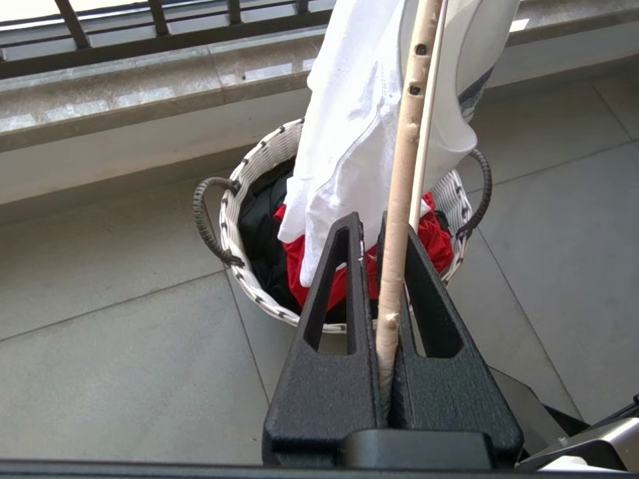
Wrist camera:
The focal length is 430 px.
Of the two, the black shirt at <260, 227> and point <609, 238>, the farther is point <609, 238>.
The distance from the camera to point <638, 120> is 135 cm.
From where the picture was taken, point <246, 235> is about 72 cm away.
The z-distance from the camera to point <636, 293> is 108 cm.
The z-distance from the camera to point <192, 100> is 83 cm.
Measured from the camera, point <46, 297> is 92 cm away.
